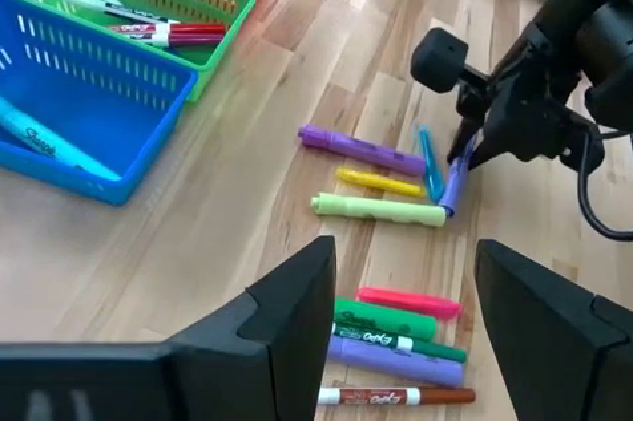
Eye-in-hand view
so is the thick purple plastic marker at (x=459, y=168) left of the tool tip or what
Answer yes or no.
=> no
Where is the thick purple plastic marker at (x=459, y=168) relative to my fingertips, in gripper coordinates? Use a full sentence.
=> The TCP reaches the thick purple plastic marker at (x=459, y=168) after a tool-frame translation of 0.072 m right, 0.075 m down and 0.313 m forward.
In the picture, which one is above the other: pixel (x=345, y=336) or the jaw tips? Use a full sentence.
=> The jaw tips appear above pixel (x=345, y=336) in the picture.
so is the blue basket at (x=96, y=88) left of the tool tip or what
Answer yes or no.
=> yes
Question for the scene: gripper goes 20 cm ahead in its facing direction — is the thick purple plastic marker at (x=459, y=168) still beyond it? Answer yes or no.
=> yes
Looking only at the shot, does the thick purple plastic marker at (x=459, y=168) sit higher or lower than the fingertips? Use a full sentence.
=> The thick purple plastic marker at (x=459, y=168) is higher in the shot.
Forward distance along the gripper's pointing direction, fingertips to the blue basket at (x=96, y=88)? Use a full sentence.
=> Along the tool axis, the blue basket at (x=96, y=88) sits beyond the tool tip by 0.256 m.
